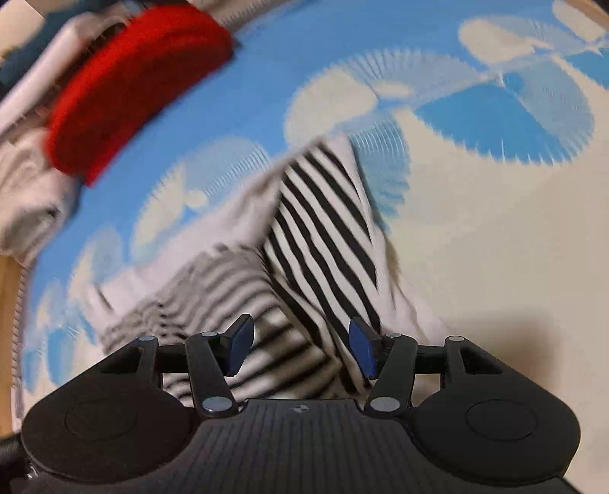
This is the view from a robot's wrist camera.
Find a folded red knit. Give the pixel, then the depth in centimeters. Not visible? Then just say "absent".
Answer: (129, 87), 49.6 cm
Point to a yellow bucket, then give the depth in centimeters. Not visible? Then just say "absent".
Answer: absent
